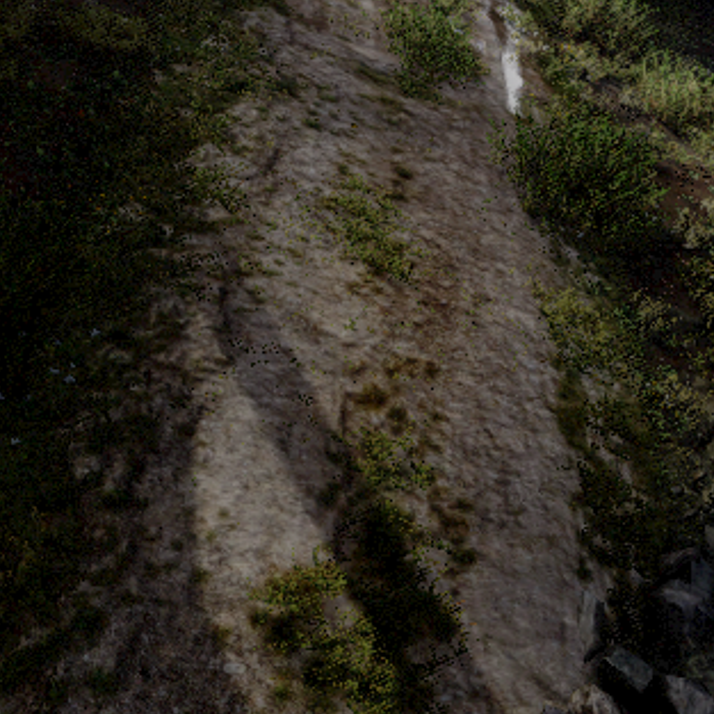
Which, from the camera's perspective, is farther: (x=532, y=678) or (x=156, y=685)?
(x=532, y=678)

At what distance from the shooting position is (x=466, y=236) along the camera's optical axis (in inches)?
269

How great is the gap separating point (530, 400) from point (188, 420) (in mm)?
2539

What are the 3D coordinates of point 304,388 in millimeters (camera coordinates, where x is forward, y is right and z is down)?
(5219, -339, 223)

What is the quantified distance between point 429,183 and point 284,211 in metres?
1.62

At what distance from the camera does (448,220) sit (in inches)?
272

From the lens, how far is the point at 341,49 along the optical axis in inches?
330

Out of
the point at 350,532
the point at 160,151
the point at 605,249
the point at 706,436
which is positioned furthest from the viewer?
the point at 605,249

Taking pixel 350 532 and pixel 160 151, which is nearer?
pixel 350 532

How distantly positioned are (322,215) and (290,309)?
115 centimetres

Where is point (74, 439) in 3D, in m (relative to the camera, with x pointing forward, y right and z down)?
(4.64, -1.66, 0.49)

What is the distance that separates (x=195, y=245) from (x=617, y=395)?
144 inches

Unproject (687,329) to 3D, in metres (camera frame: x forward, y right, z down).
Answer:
(6.98, 3.34, -0.28)

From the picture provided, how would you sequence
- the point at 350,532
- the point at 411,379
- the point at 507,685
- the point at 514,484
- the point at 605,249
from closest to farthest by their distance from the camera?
1. the point at 507,685
2. the point at 350,532
3. the point at 514,484
4. the point at 411,379
5. the point at 605,249

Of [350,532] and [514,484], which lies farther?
[514,484]

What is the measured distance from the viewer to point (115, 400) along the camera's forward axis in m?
4.85

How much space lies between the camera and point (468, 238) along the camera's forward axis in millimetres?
6820

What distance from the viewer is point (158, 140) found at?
6.71 metres

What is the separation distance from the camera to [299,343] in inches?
216

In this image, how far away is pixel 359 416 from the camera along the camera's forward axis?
204 inches

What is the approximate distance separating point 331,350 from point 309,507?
4.36 feet

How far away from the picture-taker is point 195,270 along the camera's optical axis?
5718 mm

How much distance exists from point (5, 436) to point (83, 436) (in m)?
0.41
